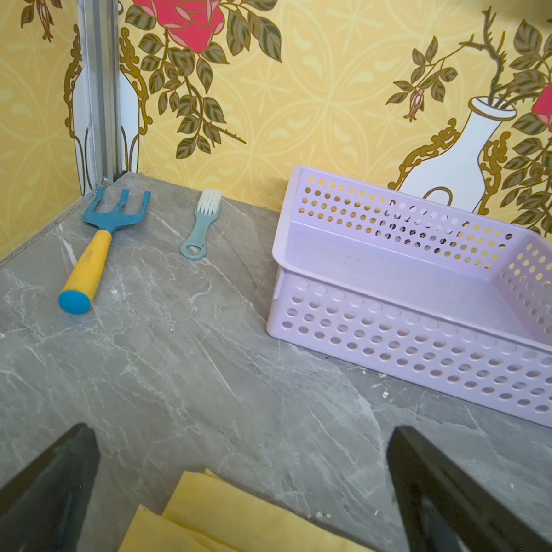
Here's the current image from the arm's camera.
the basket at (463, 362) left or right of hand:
right
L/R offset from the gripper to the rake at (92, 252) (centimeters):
left 14.4
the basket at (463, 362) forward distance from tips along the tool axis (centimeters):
13.1
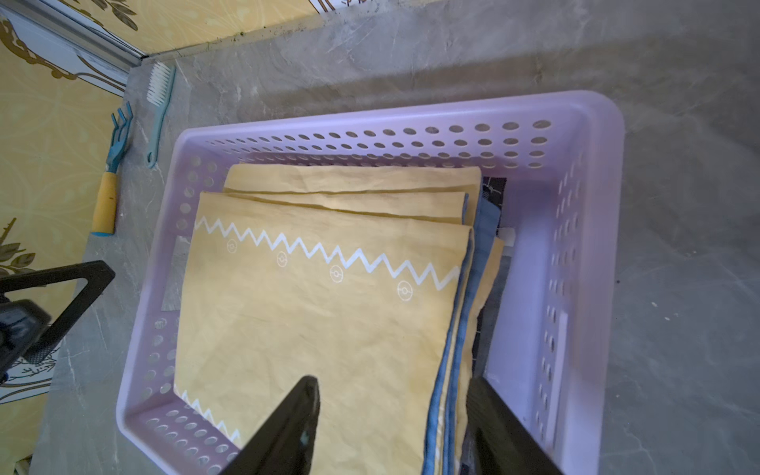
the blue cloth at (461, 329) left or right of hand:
right
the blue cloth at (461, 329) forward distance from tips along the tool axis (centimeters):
4.7
